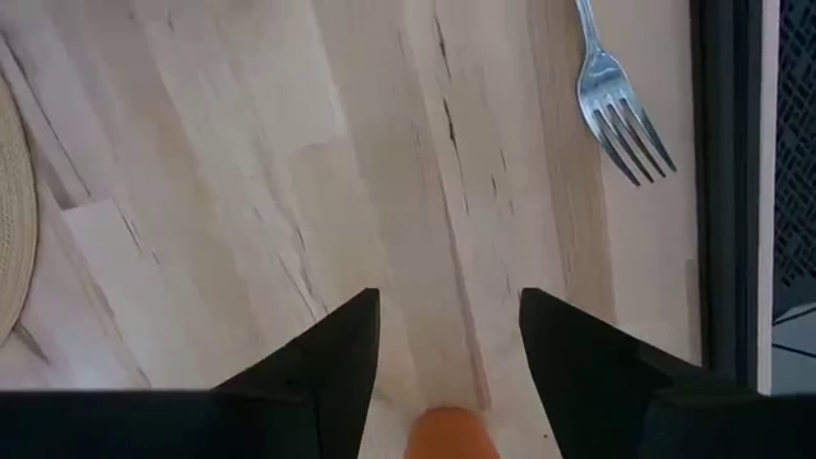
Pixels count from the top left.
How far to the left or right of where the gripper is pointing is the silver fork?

Right 9.7cm.

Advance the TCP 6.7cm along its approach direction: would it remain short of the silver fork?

Yes.

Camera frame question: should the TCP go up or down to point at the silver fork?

Up.

